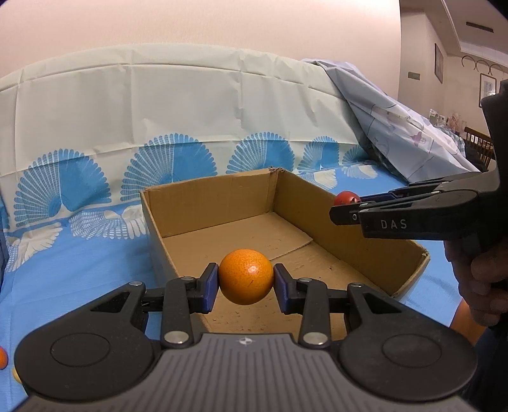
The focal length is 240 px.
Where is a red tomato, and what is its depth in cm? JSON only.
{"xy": [350, 196], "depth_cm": 21.9}
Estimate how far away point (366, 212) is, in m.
0.148
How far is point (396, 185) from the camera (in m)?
0.838
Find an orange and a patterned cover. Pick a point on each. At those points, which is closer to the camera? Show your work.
Orange: at (246, 273), depth ≈ 13.3 cm
Patterned cover: at (96, 126), depth ≈ 44.8 cm
Depths: 13.3 < 44.8
Answer: orange
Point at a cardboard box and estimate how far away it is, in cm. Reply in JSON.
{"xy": [272, 212], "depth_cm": 52.3}
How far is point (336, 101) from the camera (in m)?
0.890
